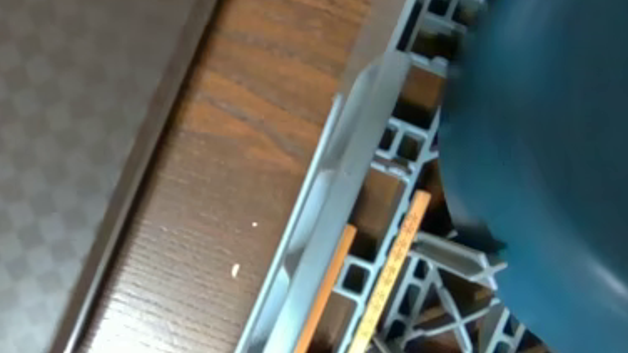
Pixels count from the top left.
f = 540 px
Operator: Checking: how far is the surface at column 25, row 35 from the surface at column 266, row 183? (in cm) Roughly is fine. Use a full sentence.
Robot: A straight line from the surface at column 25, row 35 to the surface at column 266, row 183 would be 14 centimetres long.
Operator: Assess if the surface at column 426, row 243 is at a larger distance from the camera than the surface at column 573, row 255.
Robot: yep
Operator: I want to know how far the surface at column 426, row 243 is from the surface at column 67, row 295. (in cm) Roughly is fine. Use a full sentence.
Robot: The surface at column 67, row 295 lies at a distance from the surface at column 426, row 243 of about 18 centimetres.
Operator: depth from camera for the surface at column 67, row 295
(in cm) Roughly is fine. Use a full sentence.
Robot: The camera is separated from the surface at column 67, row 295 by 26 centimetres.
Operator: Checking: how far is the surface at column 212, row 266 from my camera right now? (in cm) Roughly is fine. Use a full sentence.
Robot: The estimated depth of the surface at column 212, row 266 from the camera is 27 centimetres.
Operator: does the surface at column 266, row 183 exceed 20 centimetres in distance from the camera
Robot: yep
